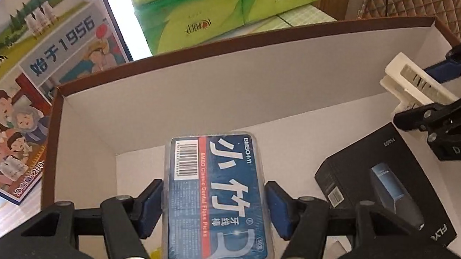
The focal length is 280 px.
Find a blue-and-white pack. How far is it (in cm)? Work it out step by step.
Position in the image: (216, 212)
Edge pixels: (166, 199), (263, 196)
Apparent size = sqrt((263 - 166)^2 + (199 - 196)^2) = 97 px
Actual size: about 4.8 cm
Depth = focal length * actual size / apparent size = 280 * 4.8 / 97 = 13.9 cm
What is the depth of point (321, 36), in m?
0.193
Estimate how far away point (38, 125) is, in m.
0.237
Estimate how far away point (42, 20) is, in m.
0.190
